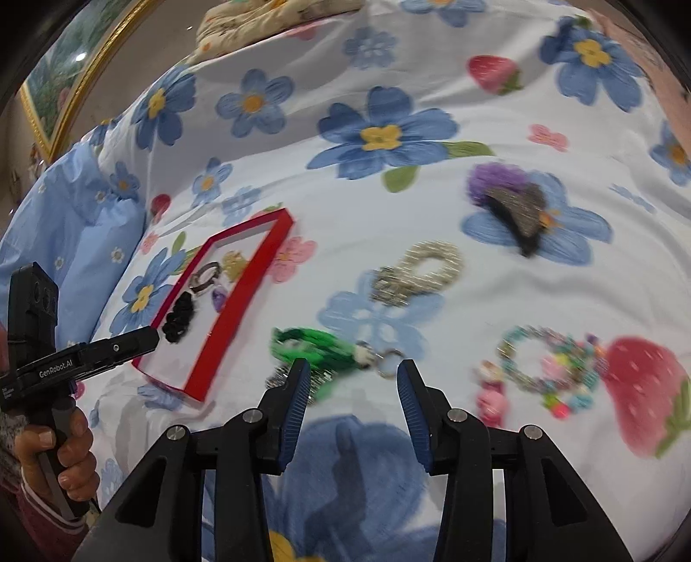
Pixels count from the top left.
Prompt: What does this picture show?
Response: Hair ties, bracelets and other small accessories are spread on a floral bedsheet beside a red-rimmed white box with a few more inside, seen past black gripper jaws.

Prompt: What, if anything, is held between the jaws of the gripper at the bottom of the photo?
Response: The gripper's jaws are open and not holding anything.

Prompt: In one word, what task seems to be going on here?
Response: Tidying

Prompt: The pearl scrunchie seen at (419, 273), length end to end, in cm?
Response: 9.1

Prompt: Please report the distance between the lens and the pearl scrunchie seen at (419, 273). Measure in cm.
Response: 23.7

